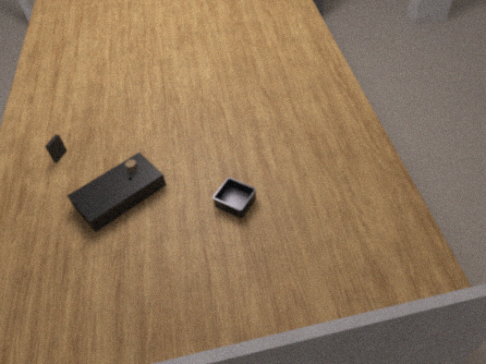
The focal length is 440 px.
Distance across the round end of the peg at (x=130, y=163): 26 millimeters
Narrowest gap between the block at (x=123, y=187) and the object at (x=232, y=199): 148 millimeters
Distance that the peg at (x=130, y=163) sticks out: 19 millimeters
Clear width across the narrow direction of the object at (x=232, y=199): 70 millimeters
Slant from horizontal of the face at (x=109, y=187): 0°
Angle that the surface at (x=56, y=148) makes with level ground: 90°
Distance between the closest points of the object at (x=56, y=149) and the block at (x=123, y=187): 164 millimeters
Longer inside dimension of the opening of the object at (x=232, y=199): 78 millimeters
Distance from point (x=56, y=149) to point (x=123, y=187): 254 millimeters
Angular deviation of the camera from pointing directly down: 39°
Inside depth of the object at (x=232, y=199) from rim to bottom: 33 millimeters
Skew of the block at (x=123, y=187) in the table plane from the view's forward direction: 52°
